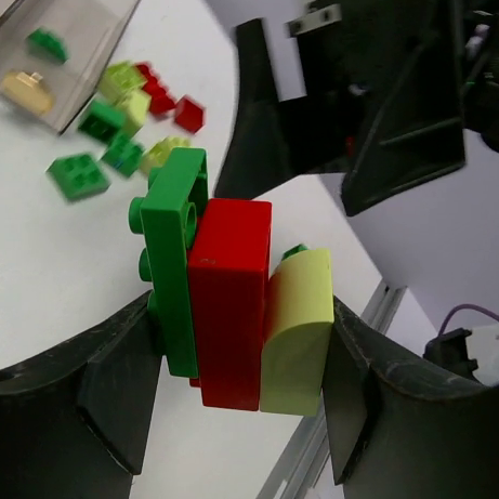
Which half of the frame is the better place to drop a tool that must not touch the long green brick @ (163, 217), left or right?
Right
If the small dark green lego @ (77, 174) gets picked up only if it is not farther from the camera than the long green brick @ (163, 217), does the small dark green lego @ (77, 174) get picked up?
No
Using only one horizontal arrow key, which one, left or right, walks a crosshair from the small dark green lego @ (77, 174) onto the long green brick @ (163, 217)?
Right
